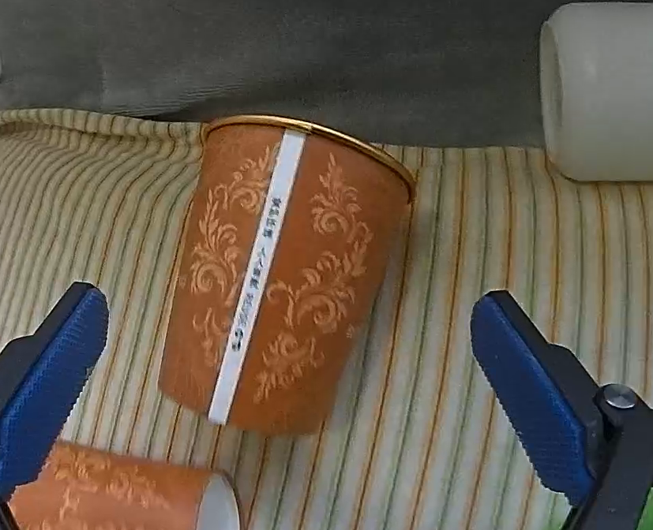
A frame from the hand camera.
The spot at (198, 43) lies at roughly 20.7 cm from the camera.
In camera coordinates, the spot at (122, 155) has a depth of 23.9 cm.
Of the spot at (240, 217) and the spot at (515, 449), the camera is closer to the spot at (240, 217).
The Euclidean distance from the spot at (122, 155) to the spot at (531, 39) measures 21.0 cm.
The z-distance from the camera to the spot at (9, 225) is 23.9 cm.
